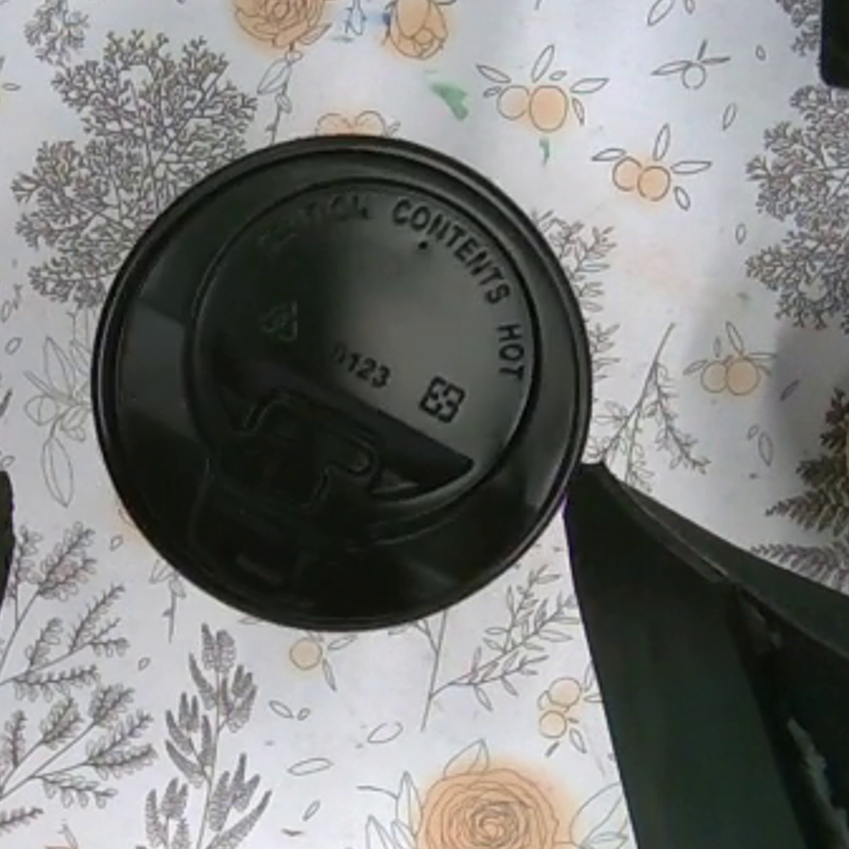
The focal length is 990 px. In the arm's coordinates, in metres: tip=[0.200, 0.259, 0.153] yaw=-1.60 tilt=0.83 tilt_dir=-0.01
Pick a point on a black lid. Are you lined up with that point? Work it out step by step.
Black lid: pixel (343, 338)
Where the gripper would land if it went straight down: (294, 474)
Offset right in the image ≈ 0.008 m
Offset up in the image ≈ 0.023 m
Image right, in the arm's axes = (cos(yaw), sin(yaw)) = (cos(-1.60), sin(-1.60)) = (-0.029, -1.000)
Image up, in the arm's axes = (-sin(yaw), cos(yaw)) = (1.000, -0.029)
Move = offset right × image right + offset up × image up = 0.008 × (-0.029, -1.000) + 0.023 × (1.000, -0.029) = (0.023, -0.009) m
Goal = tip + move = (0.200, 0.259) + (0.023, -0.009) = (0.223, 0.250) m
Distance to move = √(0.023² + (-0.009)²) = 0.025 m
Lined up (within 0.02 m)? 0.025 ≥ 0.02, so no
